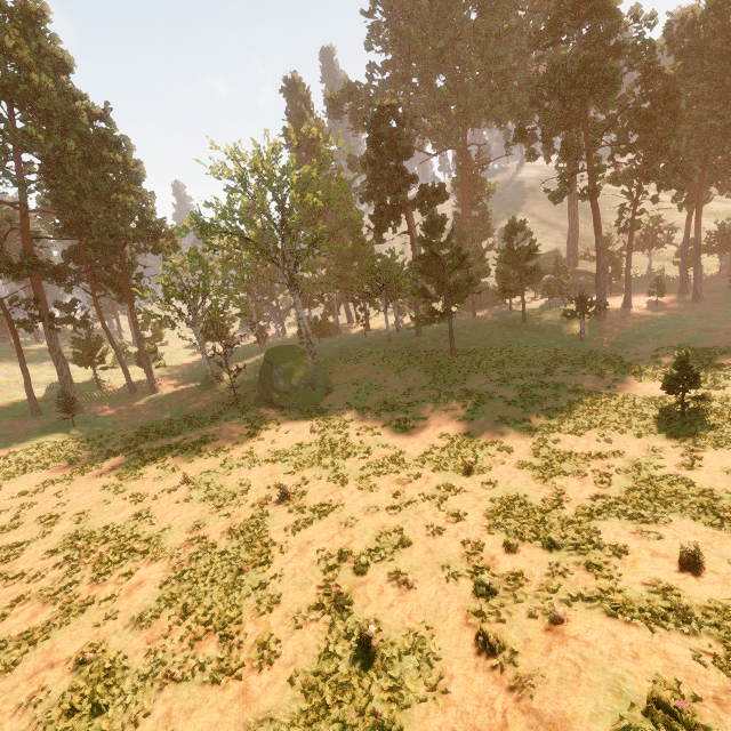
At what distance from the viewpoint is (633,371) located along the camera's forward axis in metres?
26.9

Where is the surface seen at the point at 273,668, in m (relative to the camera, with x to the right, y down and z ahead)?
(-2.39, 7.88, 9.50)

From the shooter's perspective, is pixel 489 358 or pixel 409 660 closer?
pixel 409 660

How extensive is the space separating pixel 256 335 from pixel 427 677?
49.1m

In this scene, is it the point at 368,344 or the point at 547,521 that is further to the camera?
the point at 368,344

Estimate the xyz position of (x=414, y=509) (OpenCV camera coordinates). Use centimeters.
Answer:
(205, 610, 1542)

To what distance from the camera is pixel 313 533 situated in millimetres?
14555

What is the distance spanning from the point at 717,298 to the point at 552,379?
30.4m

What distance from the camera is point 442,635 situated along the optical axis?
9.64 m

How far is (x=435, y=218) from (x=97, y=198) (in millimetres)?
31446

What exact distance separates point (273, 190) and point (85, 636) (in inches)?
1292

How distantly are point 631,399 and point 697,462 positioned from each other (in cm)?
788

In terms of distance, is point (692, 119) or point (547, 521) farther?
point (692, 119)

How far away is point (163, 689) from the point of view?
932cm

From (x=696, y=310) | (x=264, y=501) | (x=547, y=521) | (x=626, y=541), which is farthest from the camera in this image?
(x=696, y=310)

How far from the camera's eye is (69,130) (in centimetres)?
3488

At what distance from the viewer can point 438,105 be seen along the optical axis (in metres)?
46.0

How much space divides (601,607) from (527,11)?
63276 millimetres

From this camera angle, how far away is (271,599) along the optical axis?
457 inches

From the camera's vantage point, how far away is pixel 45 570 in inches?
563

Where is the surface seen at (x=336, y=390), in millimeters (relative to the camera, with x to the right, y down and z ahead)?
(-2747, 2316, 34469)

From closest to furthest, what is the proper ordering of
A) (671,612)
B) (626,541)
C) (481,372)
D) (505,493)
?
(671,612), (626,541), (505,493), (481,372)

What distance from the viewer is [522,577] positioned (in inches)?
432
